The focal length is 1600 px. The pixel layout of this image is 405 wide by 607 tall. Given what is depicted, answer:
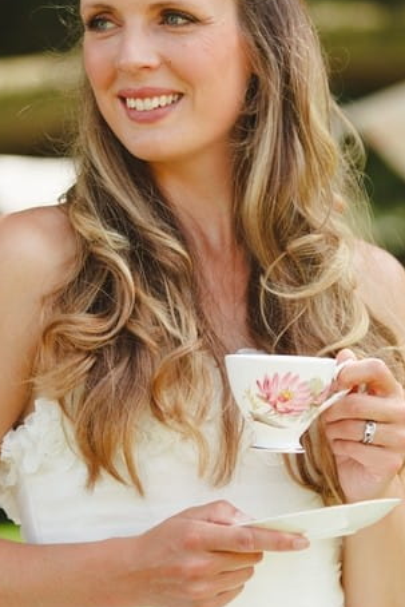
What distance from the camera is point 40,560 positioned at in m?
2.00

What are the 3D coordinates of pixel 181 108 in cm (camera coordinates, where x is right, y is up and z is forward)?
(-3, 26, 216)

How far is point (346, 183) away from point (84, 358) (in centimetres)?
64

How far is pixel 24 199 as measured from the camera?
5.37m

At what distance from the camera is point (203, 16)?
7.09 feet

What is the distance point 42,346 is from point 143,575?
13.9 inches

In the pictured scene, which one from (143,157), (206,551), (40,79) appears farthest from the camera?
(40,79)

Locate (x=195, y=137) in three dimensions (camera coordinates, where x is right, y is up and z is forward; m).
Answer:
(-0.01, 0.22, 2.18)

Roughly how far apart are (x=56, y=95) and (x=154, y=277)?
3.24m

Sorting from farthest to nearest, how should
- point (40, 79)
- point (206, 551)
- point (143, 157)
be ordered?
point (40, 79), point (143, 157), point (206, 551)

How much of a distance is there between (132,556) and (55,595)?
14 centimetres

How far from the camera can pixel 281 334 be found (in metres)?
2.21

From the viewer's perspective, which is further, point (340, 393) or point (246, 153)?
point (246, 153)

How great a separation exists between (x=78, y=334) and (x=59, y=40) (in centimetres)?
738

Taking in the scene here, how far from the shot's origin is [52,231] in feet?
7.05

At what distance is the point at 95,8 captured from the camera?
2.17 metres

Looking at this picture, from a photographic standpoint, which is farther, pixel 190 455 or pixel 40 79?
pixel 40 79

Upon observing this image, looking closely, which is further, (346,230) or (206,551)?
(346,230)

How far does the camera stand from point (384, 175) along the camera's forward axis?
1042 cm

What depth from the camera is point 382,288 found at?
2.37 meters

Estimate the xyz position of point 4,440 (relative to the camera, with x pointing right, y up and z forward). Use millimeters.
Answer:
(-262, -181, 2106)

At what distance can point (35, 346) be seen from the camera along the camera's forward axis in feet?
6.86

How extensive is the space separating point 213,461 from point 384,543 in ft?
0.87
